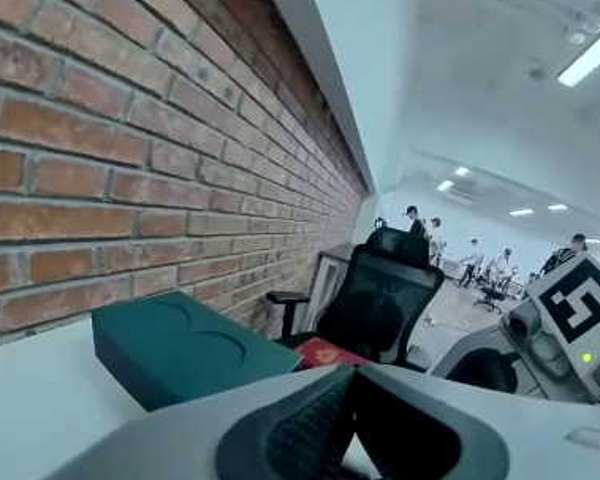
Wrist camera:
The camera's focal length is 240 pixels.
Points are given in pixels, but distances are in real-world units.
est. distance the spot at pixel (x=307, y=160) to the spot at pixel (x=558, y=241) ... 5.24 metres
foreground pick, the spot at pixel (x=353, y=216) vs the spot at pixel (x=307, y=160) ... the spot at pixel (x=307, y=160)
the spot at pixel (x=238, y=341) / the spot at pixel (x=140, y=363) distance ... 0.12 metres
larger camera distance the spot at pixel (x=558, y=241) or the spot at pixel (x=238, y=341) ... the spot at pixel (x=558, y=241)
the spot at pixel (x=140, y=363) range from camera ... 0.21 metres
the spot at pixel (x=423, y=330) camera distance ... 2.56 metres
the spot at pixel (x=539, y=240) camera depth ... 3.17 metres
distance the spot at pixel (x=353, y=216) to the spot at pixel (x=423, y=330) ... 1.66 metres
